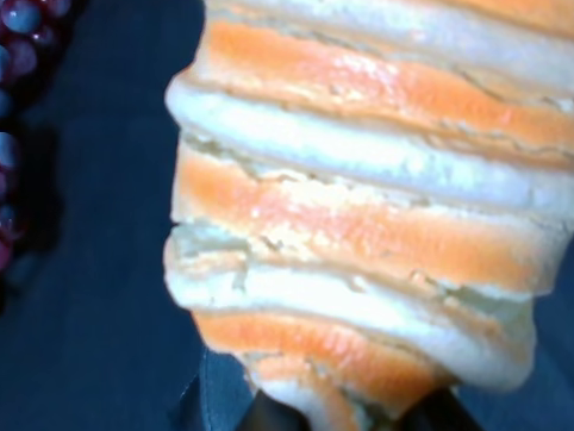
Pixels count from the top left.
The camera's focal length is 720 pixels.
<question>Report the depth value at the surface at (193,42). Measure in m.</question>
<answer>0.36 m</answer>
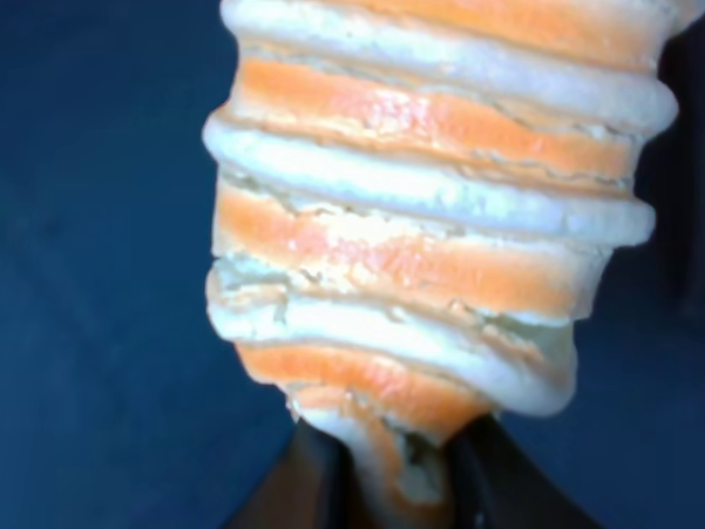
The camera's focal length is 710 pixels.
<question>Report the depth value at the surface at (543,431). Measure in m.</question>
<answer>0.28 m</answer>
